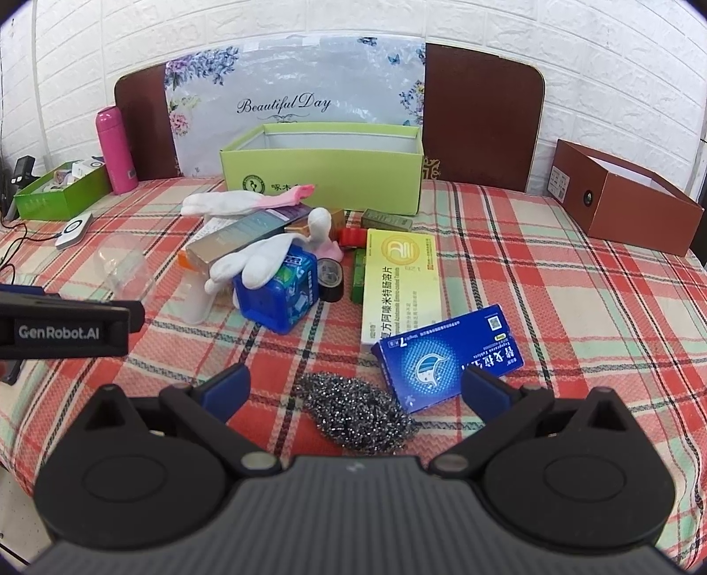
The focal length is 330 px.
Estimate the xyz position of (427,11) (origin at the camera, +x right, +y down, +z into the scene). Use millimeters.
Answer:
(122, -453, 391)

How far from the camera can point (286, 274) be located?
10.09 inches

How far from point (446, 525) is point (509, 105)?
594 mm

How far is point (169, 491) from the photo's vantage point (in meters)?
0.042

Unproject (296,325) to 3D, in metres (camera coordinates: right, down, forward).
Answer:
(-0.051, 0.035, 0.287)

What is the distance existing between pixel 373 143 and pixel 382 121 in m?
0.044

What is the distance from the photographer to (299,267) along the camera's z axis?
0.871 feet

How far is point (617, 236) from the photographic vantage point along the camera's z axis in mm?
399

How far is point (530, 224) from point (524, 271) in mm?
121

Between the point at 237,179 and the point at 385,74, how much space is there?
0.291 metres

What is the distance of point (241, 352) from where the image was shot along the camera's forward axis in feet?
0.857

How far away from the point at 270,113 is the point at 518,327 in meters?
0.516

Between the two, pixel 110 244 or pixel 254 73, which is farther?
pixel 254 73

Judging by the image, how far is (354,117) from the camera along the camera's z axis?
507 millimetres

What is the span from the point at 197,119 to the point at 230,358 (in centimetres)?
50.7

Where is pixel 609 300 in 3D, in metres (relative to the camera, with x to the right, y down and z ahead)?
(0.315, 0.017, 0.315)

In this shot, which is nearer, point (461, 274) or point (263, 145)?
point (461, 274)

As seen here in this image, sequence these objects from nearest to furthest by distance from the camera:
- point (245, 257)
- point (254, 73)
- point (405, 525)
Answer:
point (405, 525), point (245, 257), point (254, 73)

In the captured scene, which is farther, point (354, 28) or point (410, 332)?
point (354, 28)

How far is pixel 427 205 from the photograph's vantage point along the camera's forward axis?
465 mm

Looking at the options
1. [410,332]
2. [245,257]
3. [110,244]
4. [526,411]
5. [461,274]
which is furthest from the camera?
[110,244]

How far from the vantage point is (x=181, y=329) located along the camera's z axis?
277 millimetres

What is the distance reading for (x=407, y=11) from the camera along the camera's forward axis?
0.397 m
